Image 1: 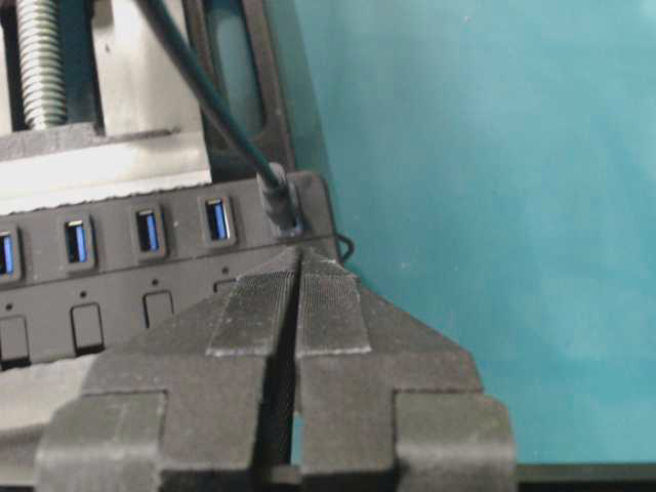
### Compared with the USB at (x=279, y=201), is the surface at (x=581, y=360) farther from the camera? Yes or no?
yes

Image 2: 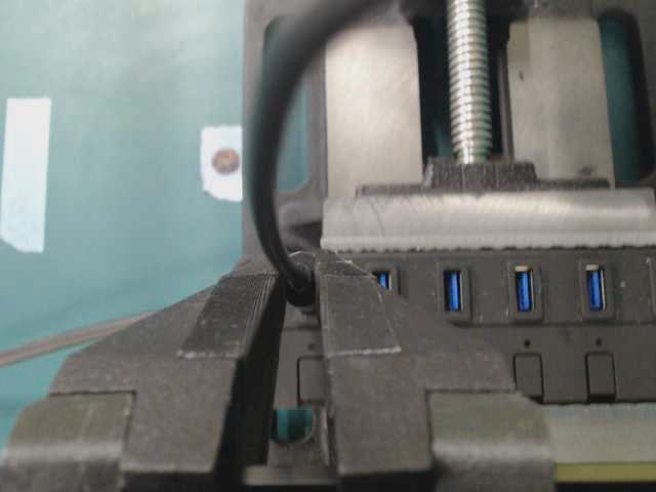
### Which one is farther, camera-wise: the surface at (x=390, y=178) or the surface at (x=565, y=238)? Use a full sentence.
Between the surface at (x=390, y=178) and the surface at (x=565, y=238), the object deeper in the scene is the surface at (x=390, y=178).

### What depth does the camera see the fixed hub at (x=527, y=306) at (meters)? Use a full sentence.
From where the picture was taken, the fixed hub at (x=527, y=306) is about 0.193 metres away.

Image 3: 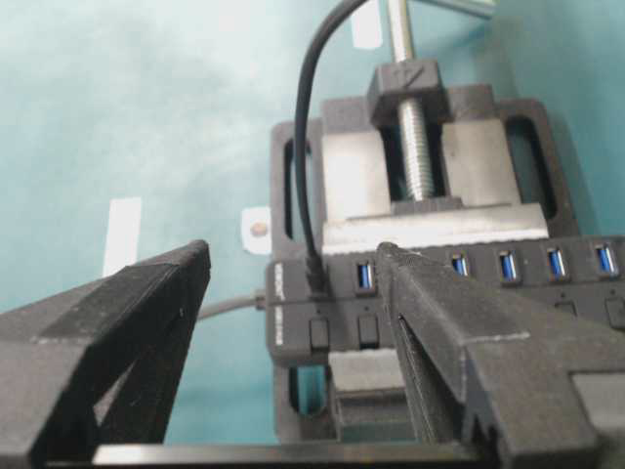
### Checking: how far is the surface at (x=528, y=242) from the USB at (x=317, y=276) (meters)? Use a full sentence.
Measured in 3D, the distance from the surface at (x=528, y=242) to the USB at (x=317, y=276) is 0.095 metres.

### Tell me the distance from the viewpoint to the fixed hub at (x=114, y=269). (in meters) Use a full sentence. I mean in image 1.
The image puts the fixed hub at (x=114, y=269) at a depth of 0.194 metres.

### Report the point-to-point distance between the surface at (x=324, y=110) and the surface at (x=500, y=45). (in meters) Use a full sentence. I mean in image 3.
The surface at (x=324, y=110) and the surface at (x=500, y=45) are 0.131 metres apart.

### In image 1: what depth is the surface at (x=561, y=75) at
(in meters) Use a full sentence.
The surface at (x=561, y=75) is at a depth of 0.282 metres.

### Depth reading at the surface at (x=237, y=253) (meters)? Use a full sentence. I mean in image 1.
The surface at (x=237, y=253) lies at roughly 0.198 metres from the camera.

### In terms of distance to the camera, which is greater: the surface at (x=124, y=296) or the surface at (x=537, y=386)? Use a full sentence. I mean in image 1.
Comparing the surface at (x=124, y=296) with the surface at (x=537, y=386), the object at greater depth is the surface at (x=537, y=386).

